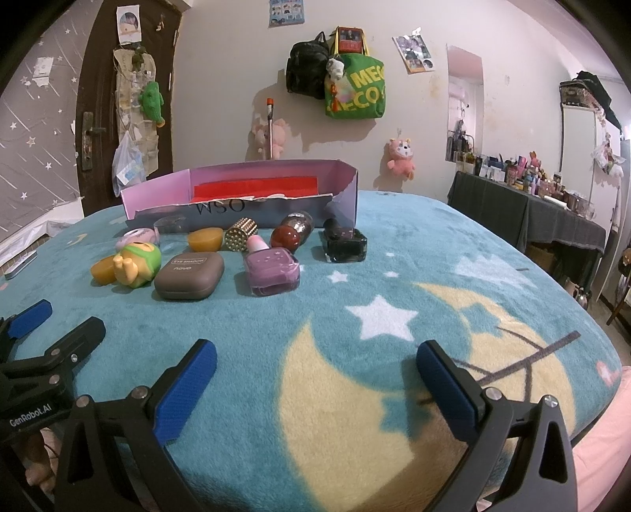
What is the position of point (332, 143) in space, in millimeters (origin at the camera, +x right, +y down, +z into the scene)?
(93, -744, 1240)

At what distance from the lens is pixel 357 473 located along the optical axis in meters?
0.06

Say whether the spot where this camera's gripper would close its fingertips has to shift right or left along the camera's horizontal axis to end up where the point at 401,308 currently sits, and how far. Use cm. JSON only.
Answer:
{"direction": "right", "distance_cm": 5.3}

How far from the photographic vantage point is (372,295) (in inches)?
6.29

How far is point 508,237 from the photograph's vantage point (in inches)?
33.21

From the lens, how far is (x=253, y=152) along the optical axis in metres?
1.26

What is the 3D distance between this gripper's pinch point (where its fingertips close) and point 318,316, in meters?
0.02

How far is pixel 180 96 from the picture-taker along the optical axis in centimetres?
102.8

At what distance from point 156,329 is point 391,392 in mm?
136

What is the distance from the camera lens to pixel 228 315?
0.14m

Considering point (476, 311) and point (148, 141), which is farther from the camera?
point (148, 141)

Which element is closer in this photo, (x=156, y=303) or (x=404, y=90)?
(x=156, y=303)

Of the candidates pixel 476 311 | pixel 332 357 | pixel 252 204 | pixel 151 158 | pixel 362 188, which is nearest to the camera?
pixel 332 357

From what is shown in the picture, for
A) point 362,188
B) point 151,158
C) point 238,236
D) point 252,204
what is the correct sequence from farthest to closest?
point 362,188
point 151,158
point 252,204
point 238,236

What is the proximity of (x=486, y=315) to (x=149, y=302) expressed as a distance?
0.24m

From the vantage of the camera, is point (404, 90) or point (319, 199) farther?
point (404, 90)

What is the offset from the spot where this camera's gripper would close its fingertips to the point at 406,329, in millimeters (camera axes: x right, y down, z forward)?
(50, -5, 0)

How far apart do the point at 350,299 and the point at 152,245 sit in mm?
168

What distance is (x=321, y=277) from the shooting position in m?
0.18

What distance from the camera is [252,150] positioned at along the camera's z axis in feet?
4.11

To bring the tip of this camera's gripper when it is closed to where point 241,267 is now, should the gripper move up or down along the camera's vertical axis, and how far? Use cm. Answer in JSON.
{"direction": "up", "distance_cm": 4.2}

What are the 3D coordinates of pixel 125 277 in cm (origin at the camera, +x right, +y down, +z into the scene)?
(-14.8, 0.3, 14.6)

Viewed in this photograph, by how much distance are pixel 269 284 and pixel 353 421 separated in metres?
0.10

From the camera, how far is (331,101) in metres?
0.99

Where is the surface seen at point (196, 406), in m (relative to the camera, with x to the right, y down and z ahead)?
(-0.051, 0.057, 0.084)

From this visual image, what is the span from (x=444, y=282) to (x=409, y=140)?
4.418 feet

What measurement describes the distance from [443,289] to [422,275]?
0.076 feet
